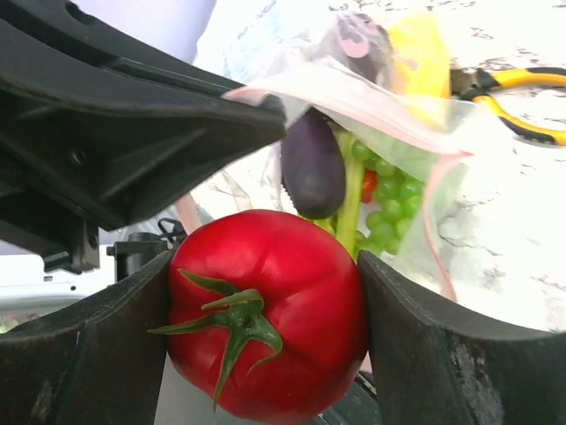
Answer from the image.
> How far back is the spot at pixel 141,320 relative to the spot at pixel 88,383, as seen by the camera? Reply in plain English.
The extra depth of the spot at pixel 141,320 over the spot at pixel 88,383 is 2.6 cm.
> What's the camera depth reading for the dark purple eggplant at 311,163? Reply in plain English.
By my estimate, the dark purple eggplant at 311,163 is 25.5 cm from the camera.
> How far away from the viewer does the yellow lemon at 416,53 sit? Reply in plain English.
Along the camera's viewing axis, the yellow lemon at 416,53 is 27.5 cm out.
> Less than 20 cm between the lens and the red round tomato at 266,302?
Yes.
> Can you tell me which is farther away, the green leafy stalk at 351,197 or the spot at pixel 7,152? Reply in plain English.
Given the green leafy stalk at 351,197 and the spot at pixel 7,152, the farther one from the lens is the green leafy stalk at 351,197.
> Please tell me whether the spot at pixel 324,184 or the spot at pixel 180,404 is farther from the camera. Reply in plain English.
Looking at the spot at pixel 324,184 and the spot at pixel 180,404, the one further back is the spot at pixel 180,404.
